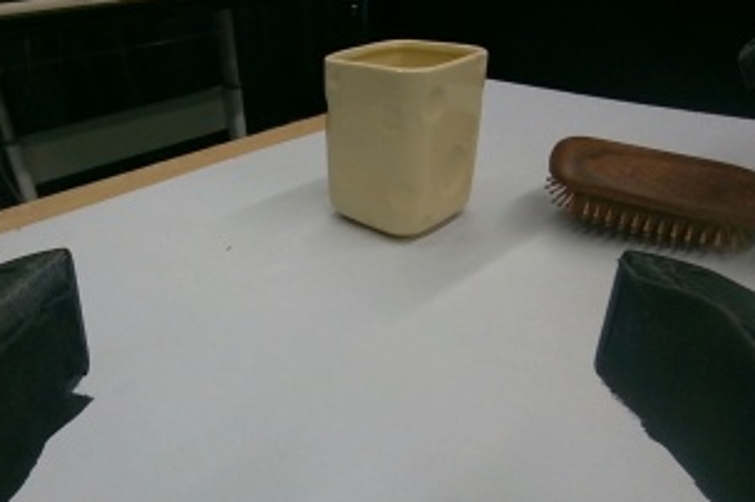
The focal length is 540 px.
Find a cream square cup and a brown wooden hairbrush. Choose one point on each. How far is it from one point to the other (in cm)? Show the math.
Cream square cup: pixel (403, 85), depth ≈ 30.4 cm
Brown wooden hairbrush: pixel (679, 200), depth ≈ 31.1 cm
Gap across the image ≈ 17.4 cm
Depth gap = 31.1 − 30.4 = 0.7 cm
Total distance = √(gap across the image² + depth gap²) = √(17.4² + 0.7²) = 17.4 cm
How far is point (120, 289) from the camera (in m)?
0.330
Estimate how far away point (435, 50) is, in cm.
35.9
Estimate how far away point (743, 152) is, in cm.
45.6
